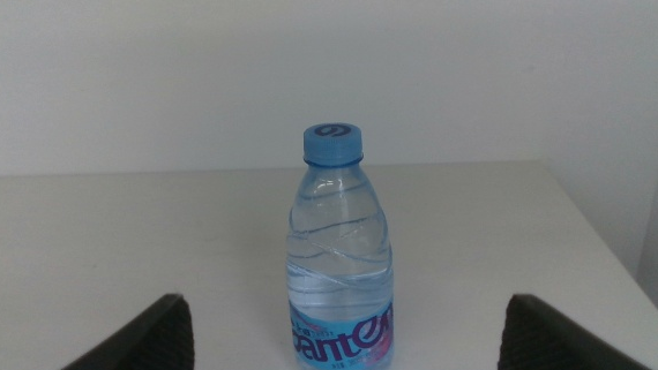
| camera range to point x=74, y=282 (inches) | 17 |
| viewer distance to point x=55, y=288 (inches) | 17 |
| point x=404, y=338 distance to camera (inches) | 14 |
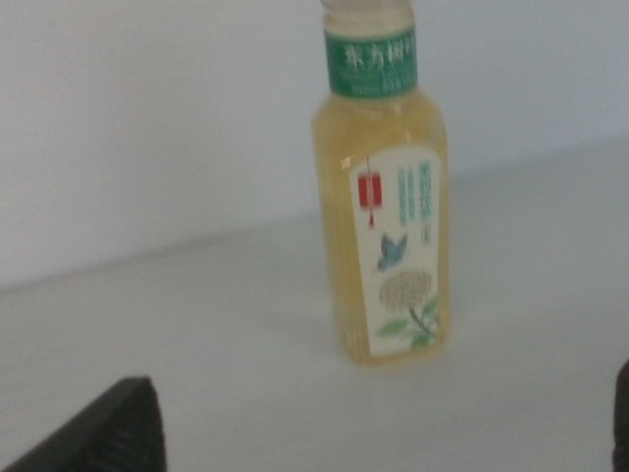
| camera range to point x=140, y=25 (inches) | 17 |
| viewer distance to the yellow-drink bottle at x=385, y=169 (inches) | 13 |
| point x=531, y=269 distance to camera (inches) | 18 |
